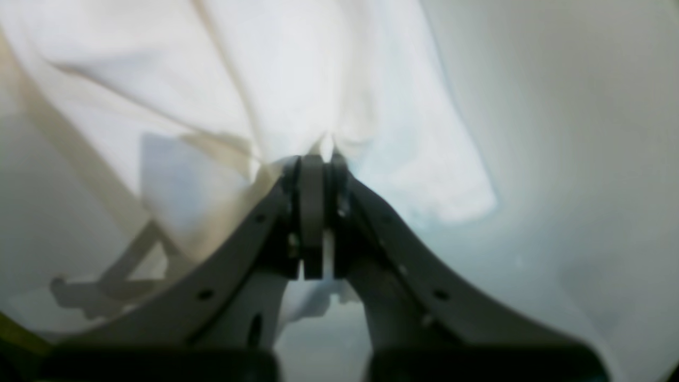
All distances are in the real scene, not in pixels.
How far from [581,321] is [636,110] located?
16.3 cm

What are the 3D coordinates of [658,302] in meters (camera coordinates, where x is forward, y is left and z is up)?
(0.247, -0.277, -0.097)

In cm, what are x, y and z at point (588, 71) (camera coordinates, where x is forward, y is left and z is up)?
(17.1, -14.8, 7.1)

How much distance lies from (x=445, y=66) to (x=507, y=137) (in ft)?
0.191

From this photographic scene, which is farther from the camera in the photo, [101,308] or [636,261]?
[636,261]

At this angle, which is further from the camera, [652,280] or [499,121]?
[652,280]

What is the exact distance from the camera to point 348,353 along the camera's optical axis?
18.6cm

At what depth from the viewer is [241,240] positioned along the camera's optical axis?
7.5 cm

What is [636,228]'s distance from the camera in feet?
0.717

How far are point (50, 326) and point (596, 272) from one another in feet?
1.127

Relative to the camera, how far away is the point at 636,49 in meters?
0.176

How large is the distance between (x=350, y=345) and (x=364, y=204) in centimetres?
13.5

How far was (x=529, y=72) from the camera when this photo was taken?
162mm

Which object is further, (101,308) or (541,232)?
(541,232)

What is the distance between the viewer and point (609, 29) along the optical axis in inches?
6.59

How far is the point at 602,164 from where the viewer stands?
19.4 cm

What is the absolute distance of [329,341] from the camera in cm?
18.0

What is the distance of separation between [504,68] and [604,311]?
220 millimetres

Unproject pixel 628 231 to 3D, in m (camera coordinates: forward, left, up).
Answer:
(0.217, -0.218, -0.031)

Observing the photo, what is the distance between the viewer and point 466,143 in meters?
0.161

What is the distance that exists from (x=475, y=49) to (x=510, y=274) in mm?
148
